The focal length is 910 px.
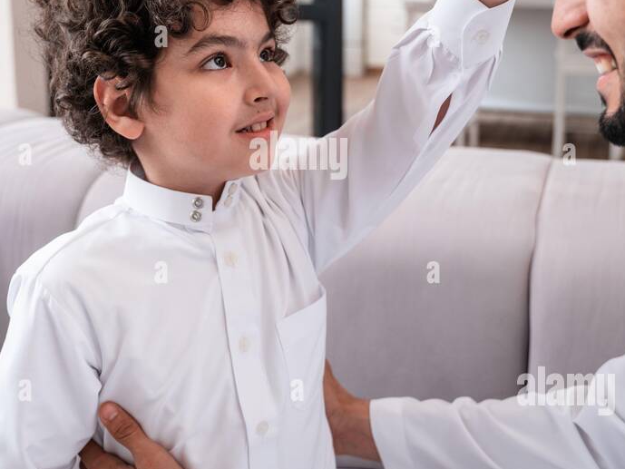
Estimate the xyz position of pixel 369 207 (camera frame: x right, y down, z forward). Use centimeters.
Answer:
(7, -4, 117)

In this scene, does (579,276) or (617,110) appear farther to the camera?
(579,276)

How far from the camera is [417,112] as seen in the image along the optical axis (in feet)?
3.53

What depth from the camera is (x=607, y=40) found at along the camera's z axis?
30.9 inches

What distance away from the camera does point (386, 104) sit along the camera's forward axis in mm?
1104

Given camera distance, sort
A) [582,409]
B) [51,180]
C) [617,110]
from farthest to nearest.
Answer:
1. [51,180]
2. [582,409]
3. [617,110]

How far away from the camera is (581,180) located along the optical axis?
66.0 inches

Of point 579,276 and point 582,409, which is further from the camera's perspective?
point 579,276

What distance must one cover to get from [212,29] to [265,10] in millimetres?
98

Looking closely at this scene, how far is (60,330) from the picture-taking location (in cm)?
100

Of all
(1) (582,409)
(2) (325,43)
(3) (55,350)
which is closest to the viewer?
(3) (55,350)

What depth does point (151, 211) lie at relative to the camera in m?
1.09

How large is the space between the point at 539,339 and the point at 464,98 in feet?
1.78

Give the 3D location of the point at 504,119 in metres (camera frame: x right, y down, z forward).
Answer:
(1.44, -0.87, 6.85)

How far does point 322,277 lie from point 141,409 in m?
0.57

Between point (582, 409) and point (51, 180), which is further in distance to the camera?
point (51, 180)

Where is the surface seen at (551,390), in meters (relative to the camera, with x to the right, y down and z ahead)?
(0.36, 0.23, 1.39)

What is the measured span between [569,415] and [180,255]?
536 mm

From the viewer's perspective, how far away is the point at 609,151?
18.7ft

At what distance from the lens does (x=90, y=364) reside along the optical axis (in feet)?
3.36

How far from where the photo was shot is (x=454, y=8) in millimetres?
1032

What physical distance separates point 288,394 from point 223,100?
0.36 meters

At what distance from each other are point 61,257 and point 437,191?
2.69ft
